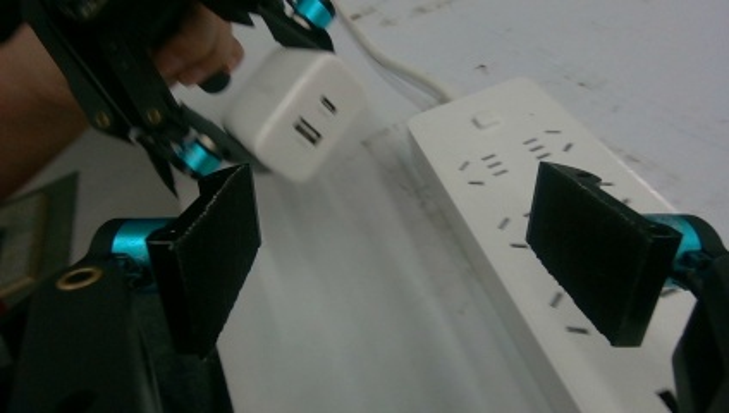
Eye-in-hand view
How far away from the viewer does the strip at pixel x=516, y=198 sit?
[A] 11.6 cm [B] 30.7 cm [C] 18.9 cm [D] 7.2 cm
[C] 18.9 cm

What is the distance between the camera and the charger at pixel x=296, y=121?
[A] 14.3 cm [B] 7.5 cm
[A] 14.3 cm

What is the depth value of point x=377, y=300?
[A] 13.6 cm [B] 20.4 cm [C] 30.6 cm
[B] 20.4 cm

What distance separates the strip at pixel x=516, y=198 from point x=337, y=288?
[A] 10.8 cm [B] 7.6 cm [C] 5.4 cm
[A] 10.8 cm

